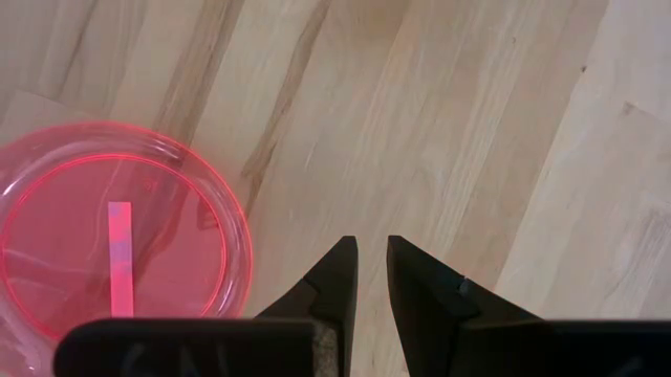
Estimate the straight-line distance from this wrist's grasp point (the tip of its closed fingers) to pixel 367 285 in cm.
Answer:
13.5

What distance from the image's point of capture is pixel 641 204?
272 mm

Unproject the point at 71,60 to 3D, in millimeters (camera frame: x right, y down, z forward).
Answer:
(-150, -75, 191)

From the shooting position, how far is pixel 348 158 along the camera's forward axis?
8.85 inches

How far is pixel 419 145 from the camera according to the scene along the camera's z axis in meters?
0.233

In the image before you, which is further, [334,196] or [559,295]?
[559,295]

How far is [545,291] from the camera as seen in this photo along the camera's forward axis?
0.863 feet

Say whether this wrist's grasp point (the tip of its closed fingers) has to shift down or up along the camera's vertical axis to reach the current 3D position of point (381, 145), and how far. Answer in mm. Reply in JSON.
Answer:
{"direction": "up", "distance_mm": 50}

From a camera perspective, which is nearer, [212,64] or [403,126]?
[212,64]

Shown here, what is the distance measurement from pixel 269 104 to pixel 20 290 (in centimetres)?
18.3

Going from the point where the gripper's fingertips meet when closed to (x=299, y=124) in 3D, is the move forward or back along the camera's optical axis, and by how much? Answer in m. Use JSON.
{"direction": "forward", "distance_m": 0.108}

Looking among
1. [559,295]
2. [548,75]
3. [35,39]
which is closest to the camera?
[35,39]

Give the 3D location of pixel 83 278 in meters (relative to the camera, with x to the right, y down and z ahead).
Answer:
(-0.153, 0.052, 0.203)

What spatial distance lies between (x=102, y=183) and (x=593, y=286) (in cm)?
36.2

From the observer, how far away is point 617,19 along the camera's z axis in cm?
25.1

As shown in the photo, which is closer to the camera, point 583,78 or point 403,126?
point 403,126

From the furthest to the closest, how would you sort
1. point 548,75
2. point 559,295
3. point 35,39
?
point 559,295 → point 548,75 → point 35,39

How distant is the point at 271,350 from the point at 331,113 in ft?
0.643

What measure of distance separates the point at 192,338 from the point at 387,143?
8.07 inches

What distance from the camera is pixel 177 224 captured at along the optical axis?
0.209 meters

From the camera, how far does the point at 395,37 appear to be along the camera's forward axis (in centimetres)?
22.3

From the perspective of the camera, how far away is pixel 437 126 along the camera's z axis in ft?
0.767

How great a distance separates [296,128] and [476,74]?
0.131 metres

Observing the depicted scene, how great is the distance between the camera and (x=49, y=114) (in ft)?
0.629

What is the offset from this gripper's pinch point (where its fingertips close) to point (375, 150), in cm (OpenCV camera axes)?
(1.6, -4.6, 11.8)

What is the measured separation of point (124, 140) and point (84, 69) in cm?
4.4

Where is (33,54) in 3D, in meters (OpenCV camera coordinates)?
(-0.169, -0.076, 0.187)
